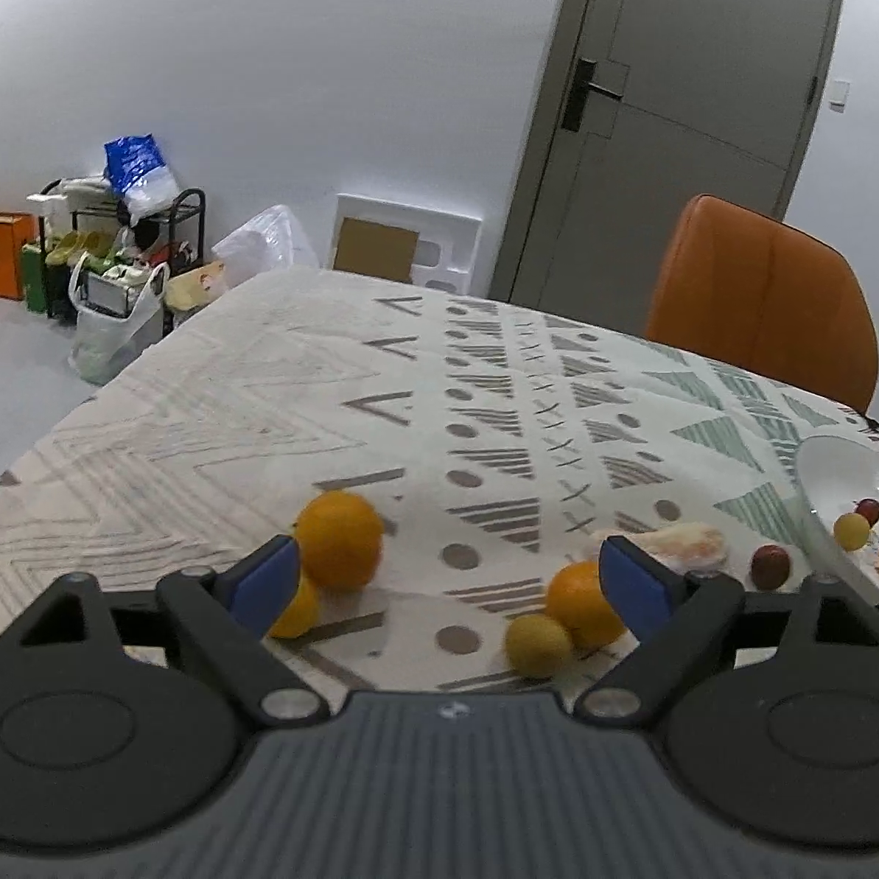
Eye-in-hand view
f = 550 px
What's the distance to the white plate from the camera position? Measure in centimetres.
about 35.6cm
will need to grip the large orange @ (x=340, y=527), how wide is it
Measure in centimetres.
about 3.5cm
At what distance from the camera does the large orange @ (x=340, y=527) appear? Measure in centimetres.
about 20.7cm
